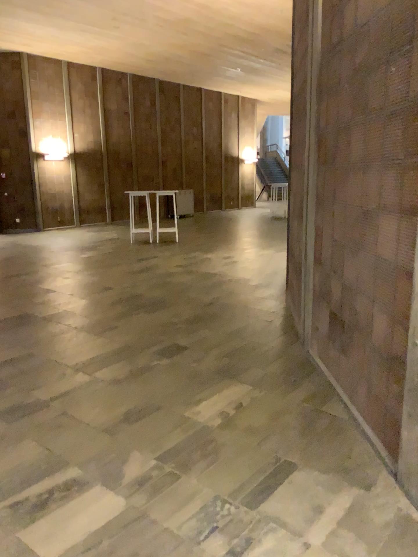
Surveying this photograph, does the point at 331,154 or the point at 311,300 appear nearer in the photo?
the point at 331,154

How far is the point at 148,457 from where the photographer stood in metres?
2.54

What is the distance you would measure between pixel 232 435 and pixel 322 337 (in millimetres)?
1190

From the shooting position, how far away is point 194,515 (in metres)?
2.10

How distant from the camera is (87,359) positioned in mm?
3873

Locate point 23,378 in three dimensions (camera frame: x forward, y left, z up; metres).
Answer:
(3.55, 1.43, -0.78)

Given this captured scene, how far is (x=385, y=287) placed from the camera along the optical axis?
2.37 m

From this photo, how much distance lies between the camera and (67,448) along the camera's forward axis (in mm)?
2633

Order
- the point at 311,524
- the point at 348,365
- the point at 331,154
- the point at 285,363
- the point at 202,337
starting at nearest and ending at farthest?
the point at 311,524 → the point at 348,365 → the point at 331,154 → the point at 285,363 → the point at 202,337

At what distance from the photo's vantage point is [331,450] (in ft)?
8.39

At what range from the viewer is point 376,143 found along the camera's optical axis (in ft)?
8.02

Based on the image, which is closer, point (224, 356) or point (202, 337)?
point (224, 356)

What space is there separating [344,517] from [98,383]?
79.1 inches

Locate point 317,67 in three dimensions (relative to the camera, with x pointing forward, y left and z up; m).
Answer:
(3.46, -0.81, 1.58)

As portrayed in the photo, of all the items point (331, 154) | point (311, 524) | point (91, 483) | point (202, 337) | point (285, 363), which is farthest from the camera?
point (202, 337)

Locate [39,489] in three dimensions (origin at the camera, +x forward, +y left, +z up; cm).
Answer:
(229, 85, -106)

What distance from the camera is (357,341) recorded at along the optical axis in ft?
9.22

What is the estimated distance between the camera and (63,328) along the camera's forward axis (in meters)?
4.60

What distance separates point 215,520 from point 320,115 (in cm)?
283

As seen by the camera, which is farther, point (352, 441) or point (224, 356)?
point (224, 356)

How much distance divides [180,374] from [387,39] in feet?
8.43

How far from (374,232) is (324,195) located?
99cm

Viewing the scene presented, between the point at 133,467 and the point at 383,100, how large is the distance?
231cm
